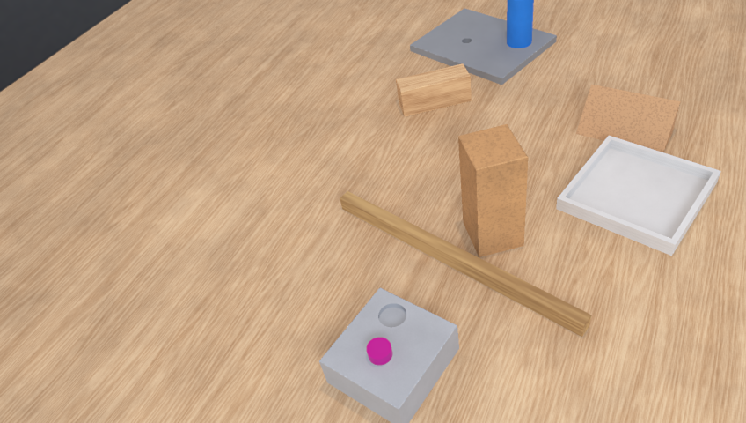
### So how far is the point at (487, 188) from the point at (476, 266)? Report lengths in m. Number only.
0.07

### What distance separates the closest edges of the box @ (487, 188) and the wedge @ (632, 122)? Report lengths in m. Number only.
0.13

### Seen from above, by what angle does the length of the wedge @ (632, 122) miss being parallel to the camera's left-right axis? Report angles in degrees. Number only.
33

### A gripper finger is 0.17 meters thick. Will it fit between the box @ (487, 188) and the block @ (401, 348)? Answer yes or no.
No.

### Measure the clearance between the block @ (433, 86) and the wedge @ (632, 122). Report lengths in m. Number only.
0.13

